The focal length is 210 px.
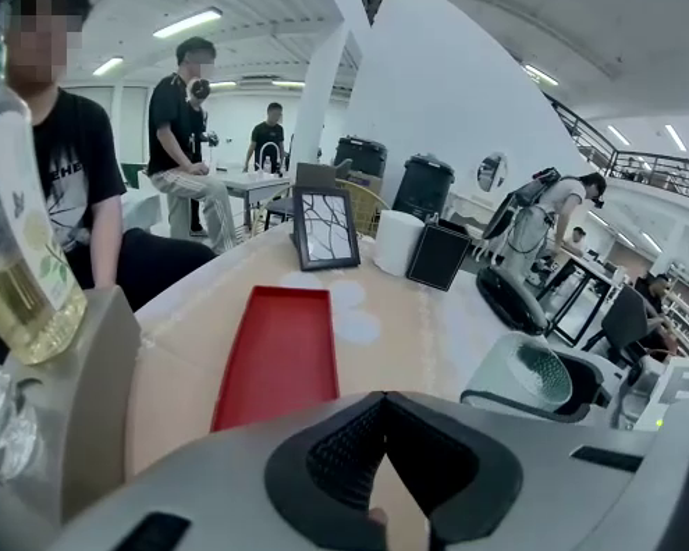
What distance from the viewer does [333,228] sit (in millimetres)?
379

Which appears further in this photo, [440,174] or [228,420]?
[440,174]

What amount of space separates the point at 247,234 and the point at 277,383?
175.9cm

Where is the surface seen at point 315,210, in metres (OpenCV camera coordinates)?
(-0.053, -0.114, 0.368)

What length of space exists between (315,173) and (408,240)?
0.22 meters

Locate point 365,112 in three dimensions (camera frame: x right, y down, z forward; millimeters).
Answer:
(203, -2216, 2473)

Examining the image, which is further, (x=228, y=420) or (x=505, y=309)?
(x=505, y=309)

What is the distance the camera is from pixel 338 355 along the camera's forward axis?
220mm

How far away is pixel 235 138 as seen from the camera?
4.31 m

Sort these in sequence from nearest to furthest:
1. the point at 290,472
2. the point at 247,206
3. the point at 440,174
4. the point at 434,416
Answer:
the point at 290,472 < the point at 434,416 < the point at 247,206 < the point at 440,174

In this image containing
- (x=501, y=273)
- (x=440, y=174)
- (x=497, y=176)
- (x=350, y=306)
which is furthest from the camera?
(x=497, y=176)

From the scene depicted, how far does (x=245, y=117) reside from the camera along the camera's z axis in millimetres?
4078

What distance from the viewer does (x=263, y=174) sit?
1922 millimetres

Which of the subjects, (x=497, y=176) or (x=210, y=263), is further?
(x=497, y=176)

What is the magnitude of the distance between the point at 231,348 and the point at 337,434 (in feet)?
0.55

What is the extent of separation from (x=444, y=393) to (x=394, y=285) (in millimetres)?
205

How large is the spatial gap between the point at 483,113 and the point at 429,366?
11.198 feet

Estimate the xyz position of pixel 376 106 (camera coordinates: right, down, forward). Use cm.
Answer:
(34.2, -227.5, 240.5)

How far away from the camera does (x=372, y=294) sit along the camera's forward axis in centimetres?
32.8

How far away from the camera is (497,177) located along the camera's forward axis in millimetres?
2358

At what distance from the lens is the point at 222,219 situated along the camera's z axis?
1.27 m

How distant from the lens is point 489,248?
2.61m

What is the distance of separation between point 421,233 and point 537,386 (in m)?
0.29
